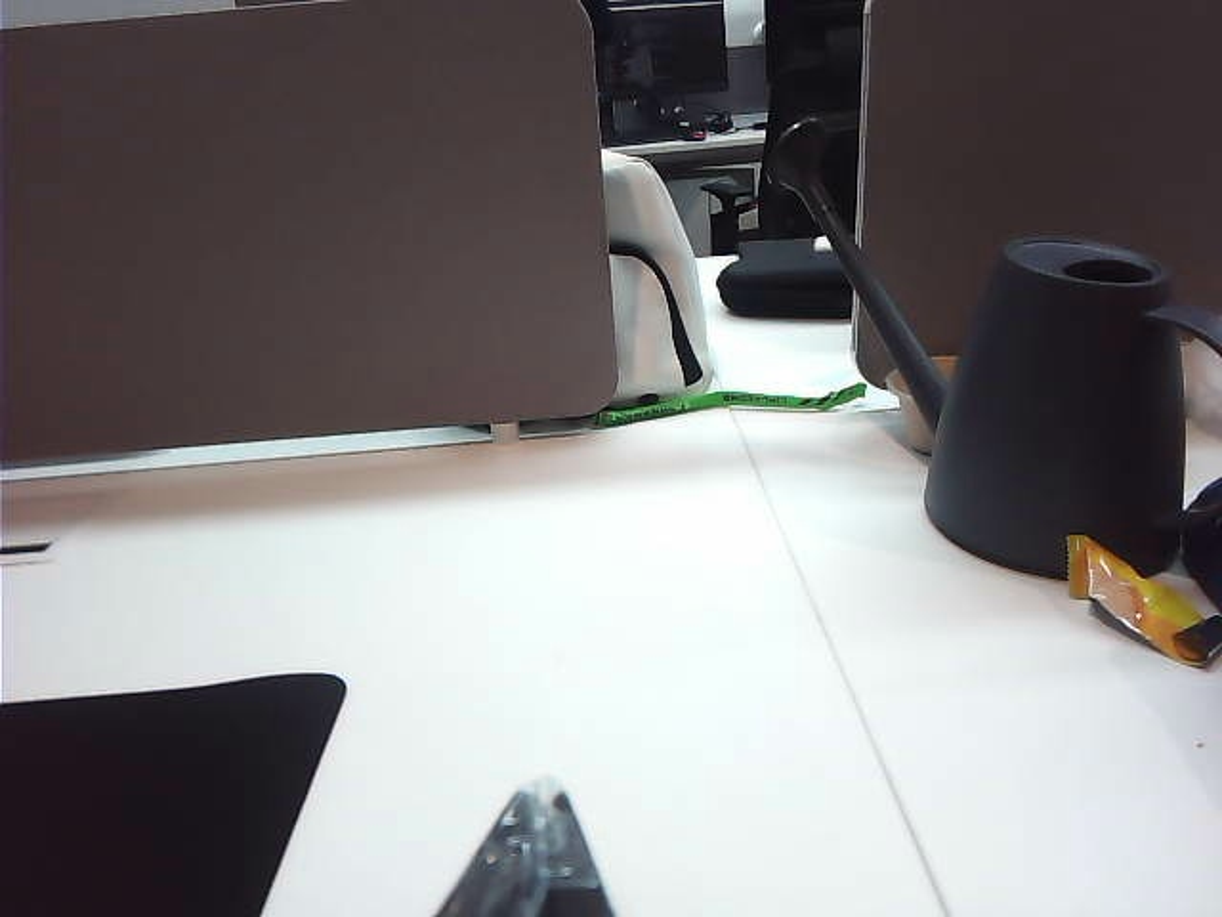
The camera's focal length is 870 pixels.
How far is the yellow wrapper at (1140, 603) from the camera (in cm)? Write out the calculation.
True size: about 3.3 cm
Opposite edges: (1124, 633), (1154, 580)
Size in pixels = sqrt((1154 - 1124)^2 + (633 - 580)^2) = 61 px
Distance = focal length * true size / size in pixels = 870 * 3.3 / 61 = 47.1 cm
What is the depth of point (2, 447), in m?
0.727
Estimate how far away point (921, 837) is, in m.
0.343
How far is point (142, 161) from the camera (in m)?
0.634
